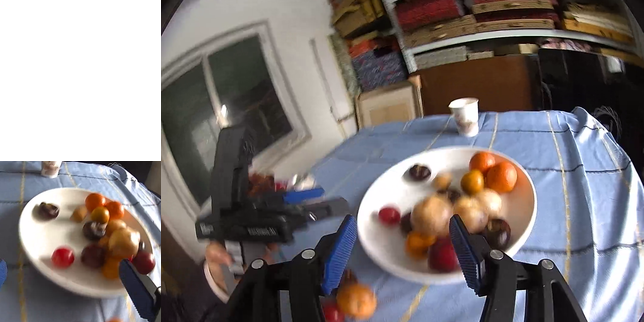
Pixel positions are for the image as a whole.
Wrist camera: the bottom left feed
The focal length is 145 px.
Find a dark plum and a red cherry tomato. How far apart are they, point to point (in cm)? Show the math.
Dark plum: pixel (93, 255), depth ≈ 20.0 cm
Red cherry tomato: pixel (63, 256), depth ≈ 19.4 cm
Gap across the image ≈ 4.3 cm
Depth gap = 20.0 - 19.4 = 0.6 cm
Distance = sqrt(gap across the image^2 + depth gap^2) = sqrt(4.3^2 + 0.6^2) = 4.3 cm
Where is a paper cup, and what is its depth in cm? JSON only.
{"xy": [52, 165], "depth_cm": 40.8}
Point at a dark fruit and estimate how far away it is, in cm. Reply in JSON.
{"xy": [48, 210], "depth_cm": 26.8}
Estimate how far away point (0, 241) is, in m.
0.229
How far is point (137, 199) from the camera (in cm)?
42.9
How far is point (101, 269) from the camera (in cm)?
21.0
